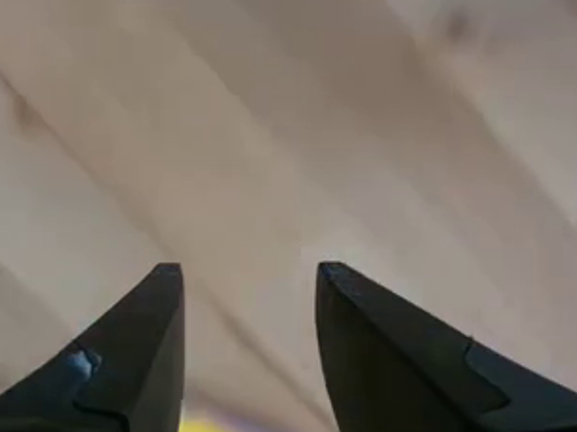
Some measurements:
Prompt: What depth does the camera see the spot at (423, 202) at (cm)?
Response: It's roughly 17.9 centimetres from the lens.

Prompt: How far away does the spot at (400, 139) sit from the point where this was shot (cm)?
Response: About 17.2 centimetres from the camera.

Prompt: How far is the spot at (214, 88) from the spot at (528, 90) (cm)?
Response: Approximately 8.2 centimetres.

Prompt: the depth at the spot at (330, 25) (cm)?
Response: 16.1 centimetres, roughly.

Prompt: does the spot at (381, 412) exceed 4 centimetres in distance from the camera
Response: yep

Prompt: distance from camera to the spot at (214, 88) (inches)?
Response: Around 6.6 inches.

